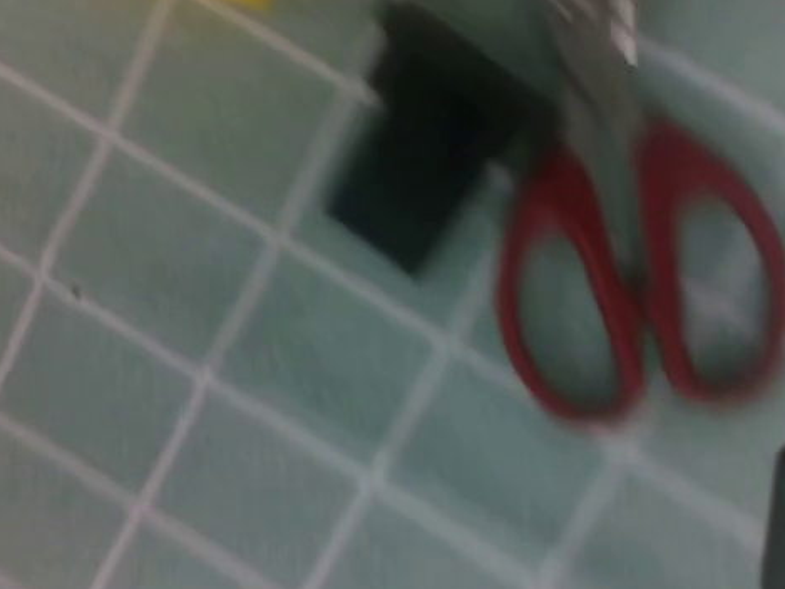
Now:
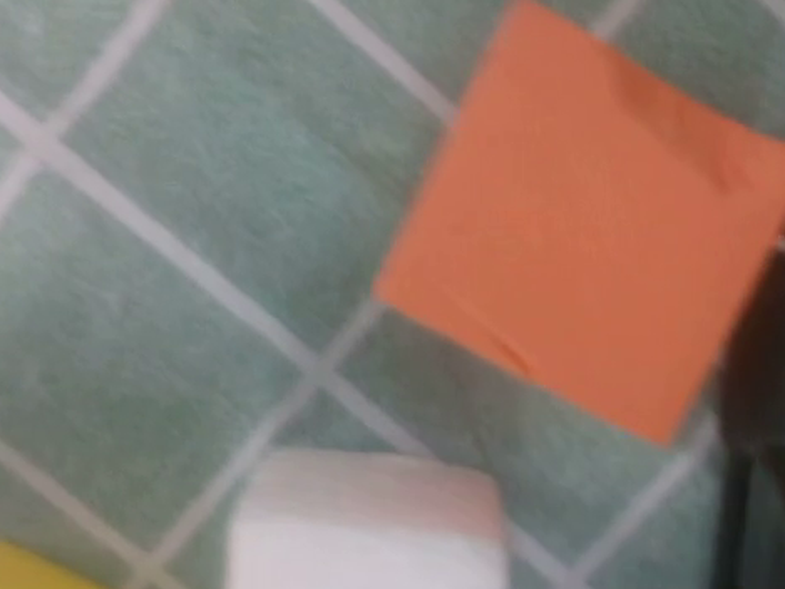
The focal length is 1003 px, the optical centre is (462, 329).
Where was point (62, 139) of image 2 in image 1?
out of view
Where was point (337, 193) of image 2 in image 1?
out of view
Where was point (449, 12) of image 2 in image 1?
out of view
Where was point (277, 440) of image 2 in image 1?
out of view
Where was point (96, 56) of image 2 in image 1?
out of view
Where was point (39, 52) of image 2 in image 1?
out of view
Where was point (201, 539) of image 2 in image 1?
out of view
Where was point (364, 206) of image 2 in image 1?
out of view
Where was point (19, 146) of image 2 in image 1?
out of view
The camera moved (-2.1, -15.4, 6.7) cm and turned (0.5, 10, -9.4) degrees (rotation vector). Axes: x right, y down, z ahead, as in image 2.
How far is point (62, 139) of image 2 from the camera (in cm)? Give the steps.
Same point in image 1: out of view, so can't triangulate
Depth by eye ≈ 14.0 cm
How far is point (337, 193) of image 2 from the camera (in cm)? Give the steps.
Same point in image 1: out of view, so can't triangulate
Depth by eye ≈ 14.0 cm
